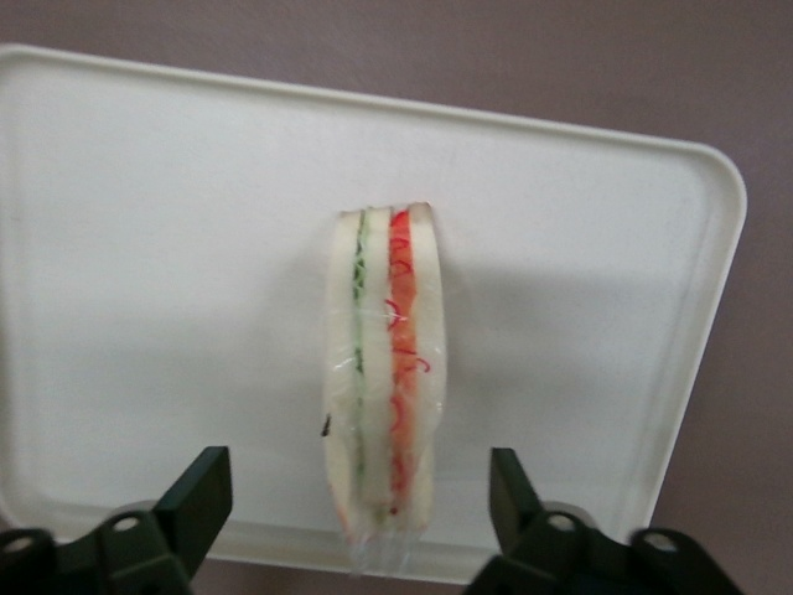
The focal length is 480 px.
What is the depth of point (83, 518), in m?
0.284
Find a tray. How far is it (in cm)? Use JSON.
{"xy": [162, 248], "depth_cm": 24.5}
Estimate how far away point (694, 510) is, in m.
0.289
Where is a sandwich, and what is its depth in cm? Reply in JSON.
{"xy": [383, 409], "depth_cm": 19.3}
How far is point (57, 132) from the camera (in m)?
0.230
